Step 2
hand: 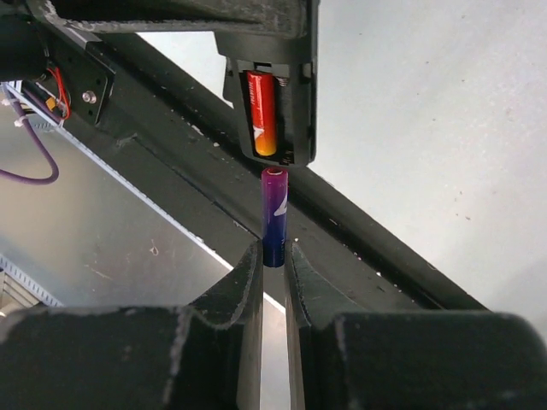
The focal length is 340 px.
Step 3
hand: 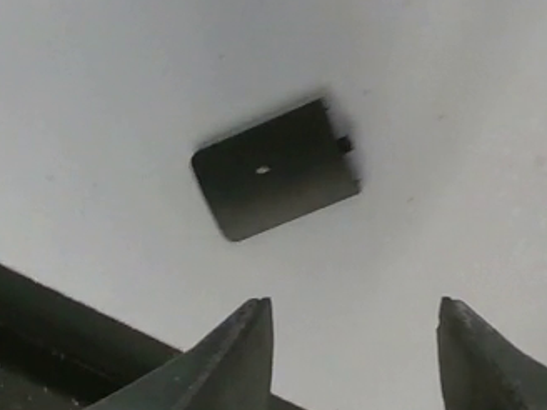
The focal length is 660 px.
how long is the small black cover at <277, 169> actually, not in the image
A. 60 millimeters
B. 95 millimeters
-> A
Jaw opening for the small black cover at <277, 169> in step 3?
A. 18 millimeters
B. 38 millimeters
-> B
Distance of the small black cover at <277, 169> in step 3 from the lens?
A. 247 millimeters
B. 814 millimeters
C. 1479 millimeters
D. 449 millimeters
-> A
